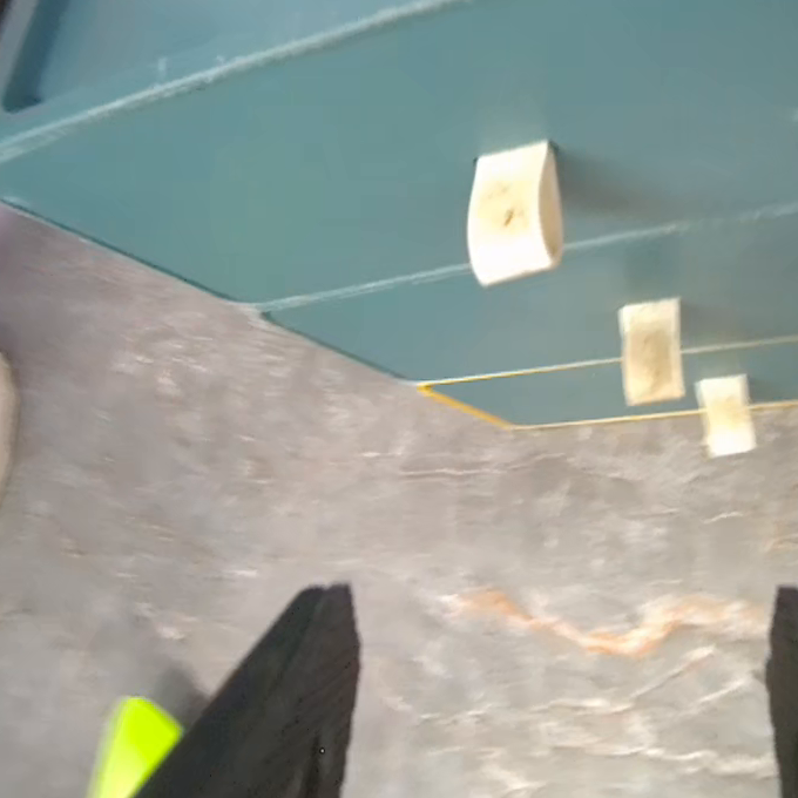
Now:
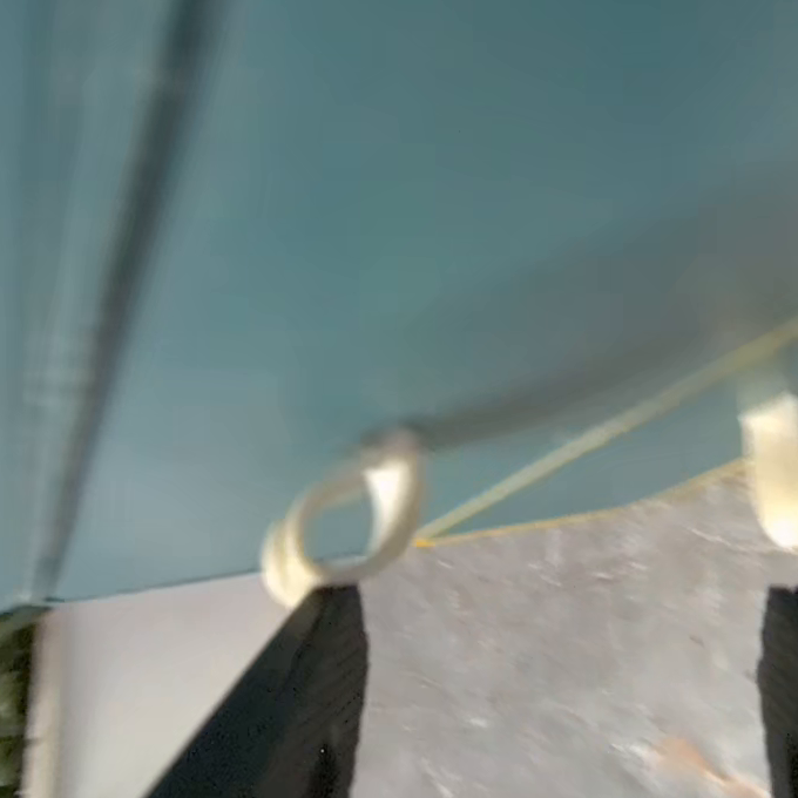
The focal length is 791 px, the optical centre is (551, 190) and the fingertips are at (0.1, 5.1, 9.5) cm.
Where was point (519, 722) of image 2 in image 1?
[305, 574]
